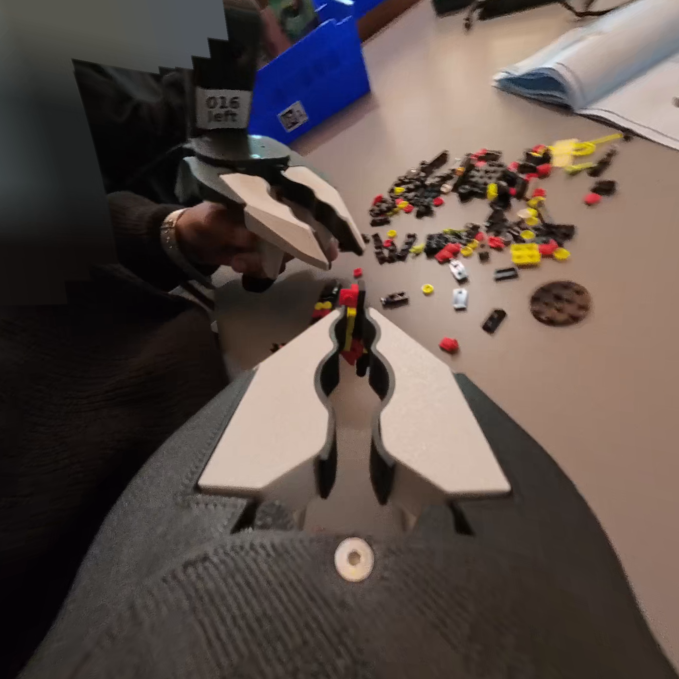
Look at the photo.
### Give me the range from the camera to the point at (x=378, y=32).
66.7cm.

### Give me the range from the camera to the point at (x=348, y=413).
22.0cm.

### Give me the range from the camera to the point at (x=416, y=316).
23.6cm.

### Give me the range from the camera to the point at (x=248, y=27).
20.5cm.

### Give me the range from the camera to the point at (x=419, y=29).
56.2cm.

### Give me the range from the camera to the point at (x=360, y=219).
33.5cm.

